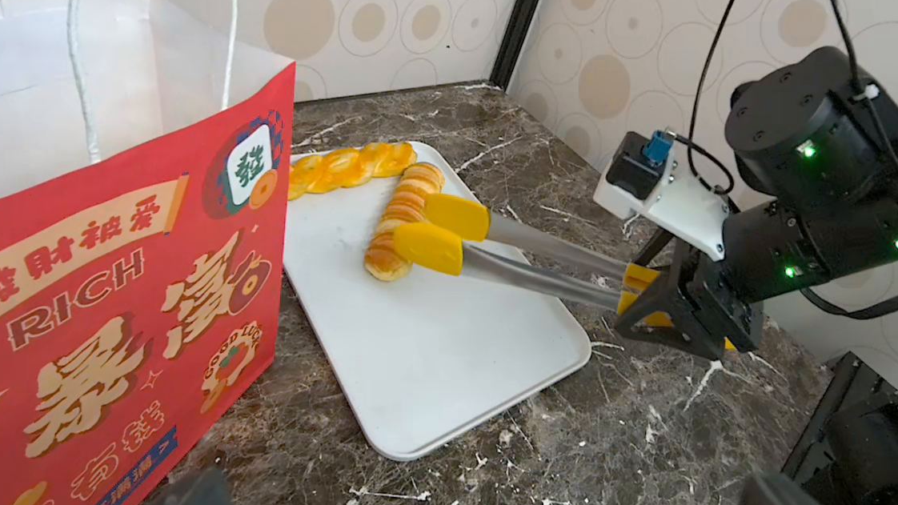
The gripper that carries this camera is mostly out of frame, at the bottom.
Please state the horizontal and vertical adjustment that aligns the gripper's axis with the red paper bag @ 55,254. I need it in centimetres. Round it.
17 cm left, 3 cm down.
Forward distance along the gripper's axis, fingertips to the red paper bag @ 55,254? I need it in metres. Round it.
About 0.12 m.
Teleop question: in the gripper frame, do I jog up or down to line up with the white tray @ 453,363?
Down.
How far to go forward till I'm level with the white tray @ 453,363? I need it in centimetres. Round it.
About 34 cm.
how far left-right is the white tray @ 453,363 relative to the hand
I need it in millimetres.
30 mm left.
